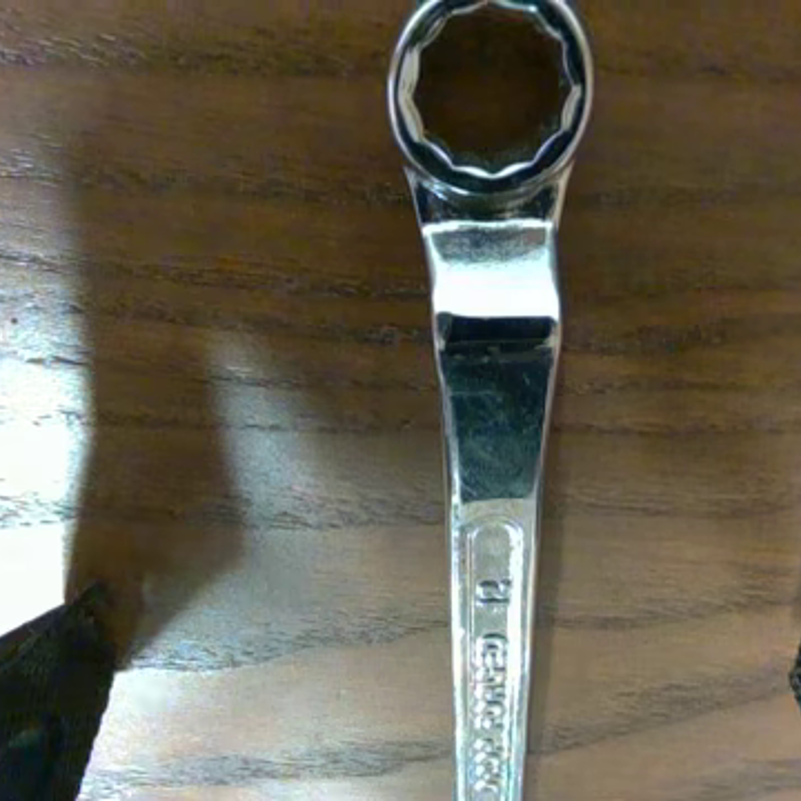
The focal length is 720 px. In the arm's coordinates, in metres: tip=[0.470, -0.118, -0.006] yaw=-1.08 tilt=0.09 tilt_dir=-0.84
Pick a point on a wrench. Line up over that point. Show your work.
Wrench: pixel (497, 423)
Where the gripper would land: (441, 640)
Offset right in the picture ≈ 0.005 m
Offset up in the picture ≈ 0.036 m
Picture right, in the arm's axes = (cos(yaw), sin(yaw)) = (cos(-1.08), sin(-1.08)) = (0.471, -0.882)
Picture up, in the arm's axes = (-sin(yaw), cos(yaw)) = (0.882, 0.471)
Move = offset right * picture right + offset up * picture up = 0.005 * (0.471, -0.882) + 0.036 * (0.882, 0.471) = (0.034, 0.013) m
New position = tip + move = (0.470, -0.118) + (0.034, 0.013) = (0.504, -0.105) m
Length of the move = sqrt(0.034^2 + 0.013^2) = 0.036 m
Already lined up (within 0.02 m)? 0.036 >= 0.02, so no
